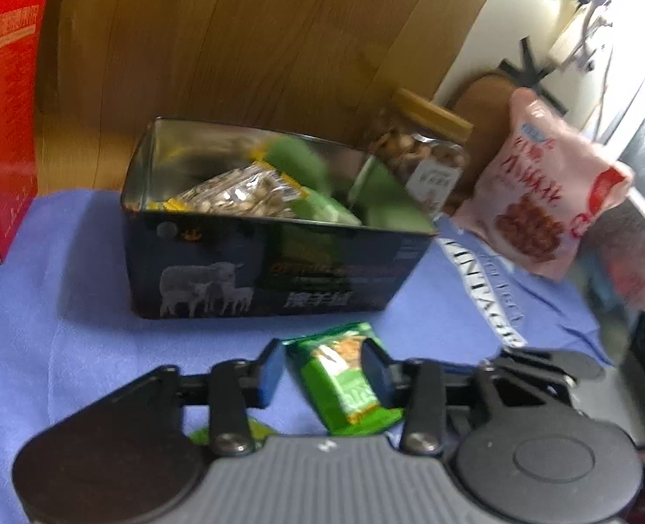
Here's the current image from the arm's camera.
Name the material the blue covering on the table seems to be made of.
fabric

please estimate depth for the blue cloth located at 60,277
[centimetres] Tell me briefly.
16.0 centimeters.

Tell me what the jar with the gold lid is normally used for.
storing food

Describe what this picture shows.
A gripper is positioned near a green snack packet on a blue cloth, with an open black box holding more packets, a jar and a pink bag behind it.

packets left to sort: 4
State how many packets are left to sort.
4 packets

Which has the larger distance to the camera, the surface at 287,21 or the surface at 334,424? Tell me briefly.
Looks like the surface at 287,21.

